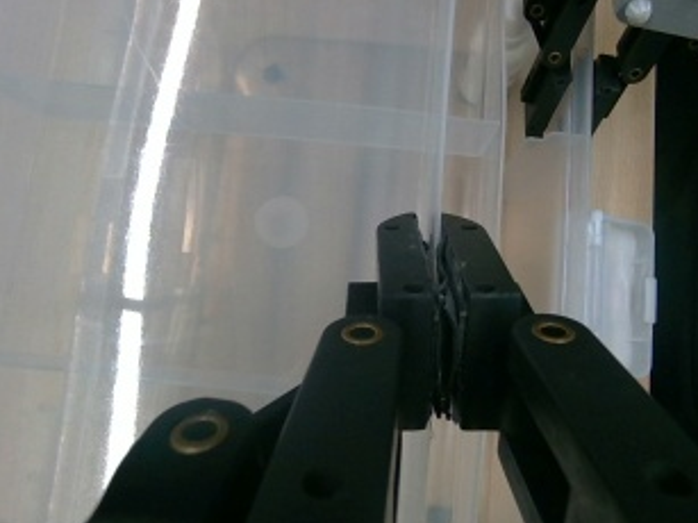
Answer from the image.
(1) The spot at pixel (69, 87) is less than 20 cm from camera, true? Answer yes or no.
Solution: No
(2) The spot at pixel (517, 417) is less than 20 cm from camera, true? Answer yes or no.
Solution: Yes
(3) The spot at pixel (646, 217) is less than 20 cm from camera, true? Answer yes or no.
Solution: No
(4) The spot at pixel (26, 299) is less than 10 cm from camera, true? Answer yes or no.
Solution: No
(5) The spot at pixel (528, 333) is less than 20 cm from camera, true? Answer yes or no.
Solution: Yes
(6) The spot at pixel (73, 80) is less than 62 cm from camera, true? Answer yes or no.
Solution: Yes
